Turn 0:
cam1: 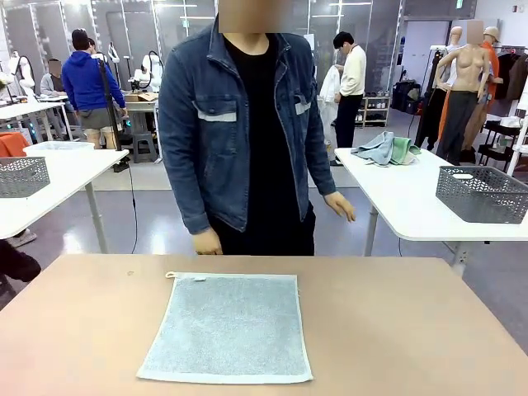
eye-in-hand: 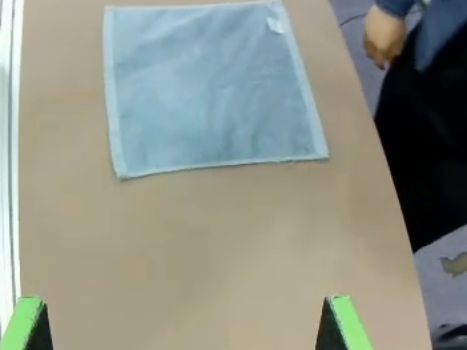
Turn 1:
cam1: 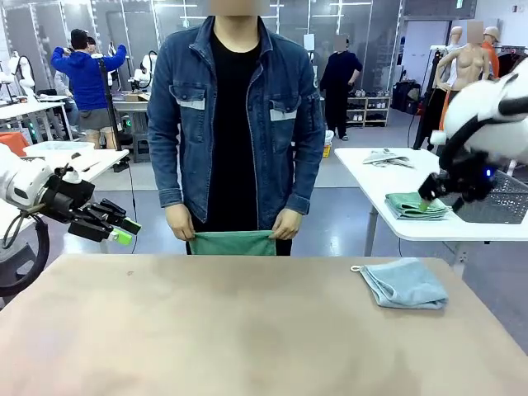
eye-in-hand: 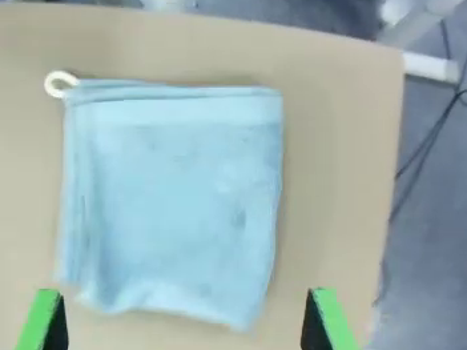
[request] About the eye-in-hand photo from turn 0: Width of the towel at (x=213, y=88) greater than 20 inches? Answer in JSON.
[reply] {"estimate": false}
